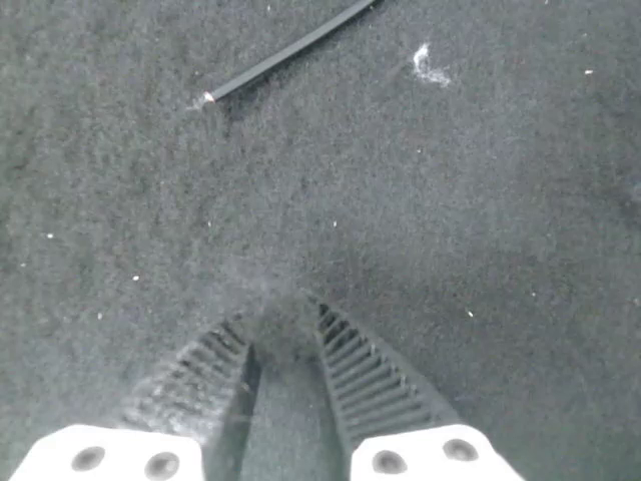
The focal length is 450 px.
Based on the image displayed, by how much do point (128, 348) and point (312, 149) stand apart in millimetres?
78

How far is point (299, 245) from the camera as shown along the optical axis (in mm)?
131

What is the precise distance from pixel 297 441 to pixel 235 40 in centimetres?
12.0

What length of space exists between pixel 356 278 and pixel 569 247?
0.065 metres

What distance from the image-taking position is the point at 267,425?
0.432 ft

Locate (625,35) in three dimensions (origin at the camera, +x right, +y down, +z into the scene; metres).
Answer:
(0.093, -0.060, 0.136)

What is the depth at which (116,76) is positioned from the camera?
0.141 meters

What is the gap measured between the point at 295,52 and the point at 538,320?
0.342 ft

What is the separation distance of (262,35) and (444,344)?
0.107 metres

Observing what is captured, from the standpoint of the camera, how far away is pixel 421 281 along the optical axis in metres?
0.131

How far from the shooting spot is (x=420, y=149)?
0.133 m

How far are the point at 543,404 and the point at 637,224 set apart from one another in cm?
6.0

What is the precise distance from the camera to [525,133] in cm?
13.8

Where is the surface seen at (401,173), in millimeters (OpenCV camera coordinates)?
(25, -17, 132)

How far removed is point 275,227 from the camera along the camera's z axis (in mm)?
132

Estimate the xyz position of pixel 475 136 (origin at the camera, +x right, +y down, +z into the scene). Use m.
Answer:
(0.048, -0.029, 0.137)

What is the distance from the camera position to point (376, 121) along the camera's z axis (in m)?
0.133

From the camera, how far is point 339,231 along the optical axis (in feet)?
0.431
